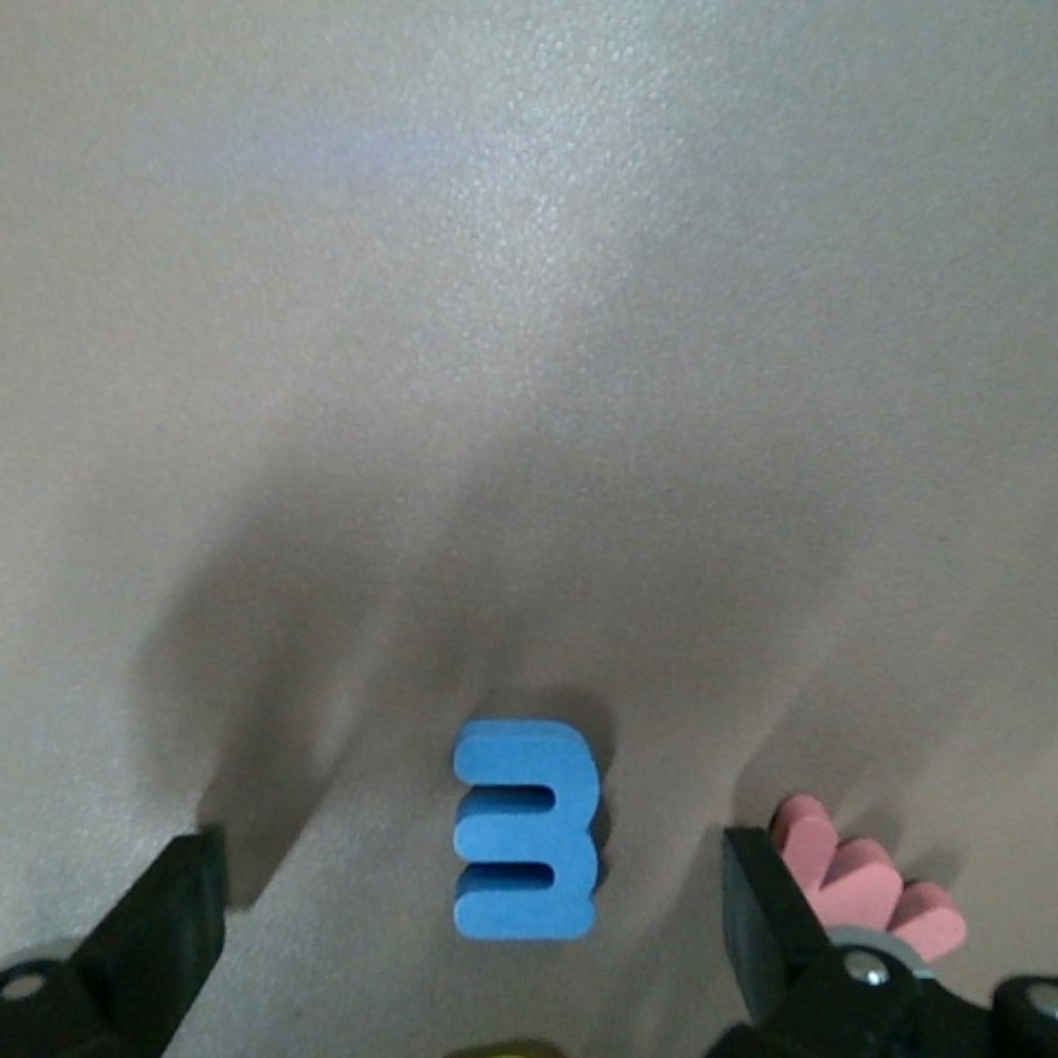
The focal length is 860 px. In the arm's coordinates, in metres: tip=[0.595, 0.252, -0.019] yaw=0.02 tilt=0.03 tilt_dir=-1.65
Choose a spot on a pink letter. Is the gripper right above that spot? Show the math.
Pink letter: at (856, 880)
Where the gripper would land: (472, 842)
Offset right in the image ~ 0.066 m
Offset up in the image ~ 0.003 m
Image right, in the arm's axes = (cos(yaw), sin(yaw)) = (cos(0.02), sin(0.02)) = (1.000, 0.020)
Image up, in the arm's axes = (-sin(yaw), cos(yaw)) = (-0.020, 1.000)
Move = offset right * image right + offset up * image up = 0.066 * (1.000, 0.020) + 0.003 * (-0.020, 1.000) = (0.066, 0.004) m
Target = tip + move = (0.595, 0.252) + (0.066, 0.004) = (0.661, 0.256) m
Length of the move = sqrt(0.066**2 + 0.004**2) = 0.066 m
Lined up (within 0.02 m)? 0.066 >= 0.02, so no
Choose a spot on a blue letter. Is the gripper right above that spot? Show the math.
Blue letter: at (530, 832)
Where the gripper would land: (472, 842)
Offset right in the image ~ 0.010 m
Offset up in the image ~ 0.013 m
Image right, in the arm's axes = (cos(yaw), sin(yaw)) = (cos(0.02), sin(0.02)) = (1.000, 0.020)
Image up, in the arm's axes = (-sin(yaw), cos(yaw)) = (-0.020, 1.000)
Move = offset right * image right + offset up * image up = 0.010 * (1.000, 0.020) + 0.013 * (-0.020, 1.000) = (0.010, 0.013) m
Target = tip + move = (0.595, 0.252) + (0.010, 0.013) = (0.605, 0.265) m
Length of the move = sqrt(0.010**2 + 0.013**2) = 0.016 m
Lined up (within 0.02 m)? 0.016 < 0.02, so yes
